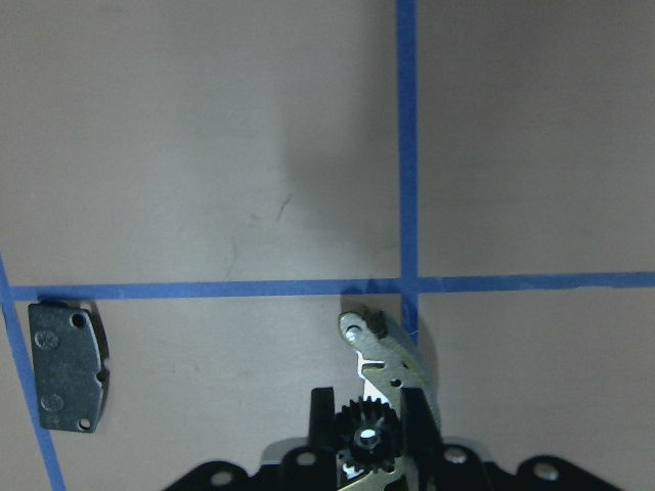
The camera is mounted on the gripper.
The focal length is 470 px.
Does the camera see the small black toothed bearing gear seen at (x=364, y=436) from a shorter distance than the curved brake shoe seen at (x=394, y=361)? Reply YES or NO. YES.
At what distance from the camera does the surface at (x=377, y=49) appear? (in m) 0.239 m.
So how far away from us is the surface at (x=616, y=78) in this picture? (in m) 0.243 m.
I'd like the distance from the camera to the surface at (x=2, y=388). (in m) 0.305 m.
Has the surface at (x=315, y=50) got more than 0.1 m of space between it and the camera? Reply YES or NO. YES.
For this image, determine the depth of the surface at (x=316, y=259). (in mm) 276 mm.
